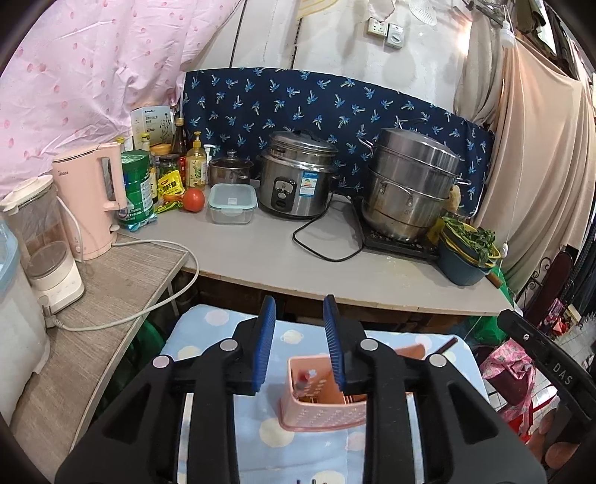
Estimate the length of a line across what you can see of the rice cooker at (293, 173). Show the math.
Physical size ≈ 24.1 cm
Opposite edges: (262, 171), (337, 177)
Apparent size = √((337 - 262)² + (177 - 171)²) = 75 px
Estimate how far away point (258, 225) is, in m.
0.680
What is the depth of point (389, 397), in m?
0.051
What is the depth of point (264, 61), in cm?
77.7
